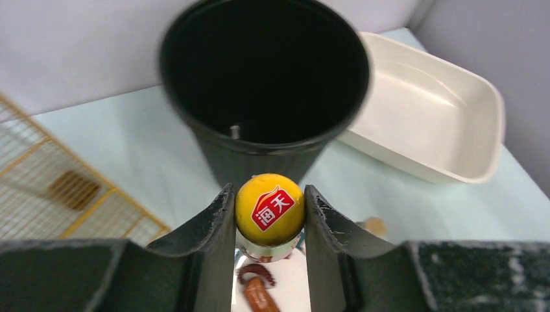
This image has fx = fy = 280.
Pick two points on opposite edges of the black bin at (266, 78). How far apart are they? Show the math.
True span: about 20.5 cm
Opposite edges: (167, 95), (366, 95)
Span in the image = 366 - 167 = 199 px
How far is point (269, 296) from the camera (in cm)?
43.3
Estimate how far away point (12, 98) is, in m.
0.497
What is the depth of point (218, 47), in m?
0.386
